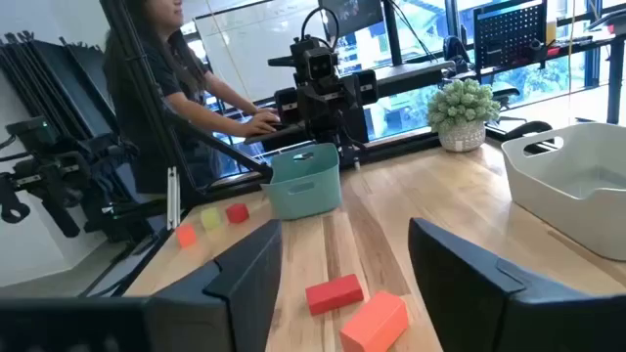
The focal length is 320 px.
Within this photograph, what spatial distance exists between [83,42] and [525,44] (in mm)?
3281

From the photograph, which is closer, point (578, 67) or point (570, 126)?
point (570, 126)

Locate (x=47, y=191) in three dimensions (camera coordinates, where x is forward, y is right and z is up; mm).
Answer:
(758, -660, -35)

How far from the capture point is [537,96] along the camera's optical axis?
3203 mm

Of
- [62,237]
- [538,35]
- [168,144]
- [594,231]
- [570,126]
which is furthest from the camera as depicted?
[62,237]

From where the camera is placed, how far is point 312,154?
725mm

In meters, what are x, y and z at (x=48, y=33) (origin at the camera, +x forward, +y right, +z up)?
(2.331, -2.019, 1.063)

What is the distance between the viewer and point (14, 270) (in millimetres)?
2721

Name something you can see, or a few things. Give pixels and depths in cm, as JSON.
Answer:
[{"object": "orange block", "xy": [373, 320], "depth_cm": 27.8}, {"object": "red block", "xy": [334, 291], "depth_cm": 34.4}]

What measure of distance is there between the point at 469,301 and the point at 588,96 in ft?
13.76

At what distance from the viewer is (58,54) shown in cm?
231.9

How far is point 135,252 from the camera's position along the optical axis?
2847 millimetres

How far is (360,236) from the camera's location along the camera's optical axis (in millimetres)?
469

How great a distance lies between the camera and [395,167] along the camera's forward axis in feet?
2.26

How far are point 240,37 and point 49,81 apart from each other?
1499mm

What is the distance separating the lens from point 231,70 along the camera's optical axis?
9.811ft

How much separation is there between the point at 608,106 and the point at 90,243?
5045 millimetres

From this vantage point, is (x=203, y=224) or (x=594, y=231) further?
(x=203, y=224)
